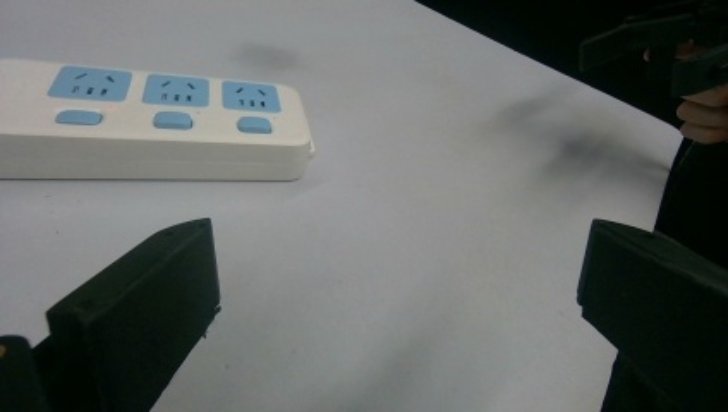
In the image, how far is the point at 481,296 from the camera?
205mm

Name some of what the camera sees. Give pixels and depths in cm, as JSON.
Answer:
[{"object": "power strip", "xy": [155, 121], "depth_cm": 19.1}]

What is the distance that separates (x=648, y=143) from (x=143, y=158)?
1.637 ft

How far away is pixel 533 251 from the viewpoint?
0.794 ft

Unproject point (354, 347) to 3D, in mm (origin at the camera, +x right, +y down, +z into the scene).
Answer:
(-4, 63, 165)

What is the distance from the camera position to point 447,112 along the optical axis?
1.161ft

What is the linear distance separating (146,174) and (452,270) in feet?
0.576

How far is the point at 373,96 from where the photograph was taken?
0.338 metres

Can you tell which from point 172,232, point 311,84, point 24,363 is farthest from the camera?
point 311,84

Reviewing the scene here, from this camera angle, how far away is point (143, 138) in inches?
7.23

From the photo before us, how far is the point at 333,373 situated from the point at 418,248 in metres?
0.090

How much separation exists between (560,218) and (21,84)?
1.115 ft

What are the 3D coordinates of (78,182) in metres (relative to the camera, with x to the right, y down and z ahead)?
(-0.147, -0.012, 0.190)

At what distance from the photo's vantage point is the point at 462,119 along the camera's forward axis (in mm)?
350

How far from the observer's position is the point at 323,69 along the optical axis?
1.154 feet

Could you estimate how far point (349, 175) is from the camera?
250 mm

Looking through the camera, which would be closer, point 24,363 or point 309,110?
point 24,363

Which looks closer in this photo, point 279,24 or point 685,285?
point 685,285
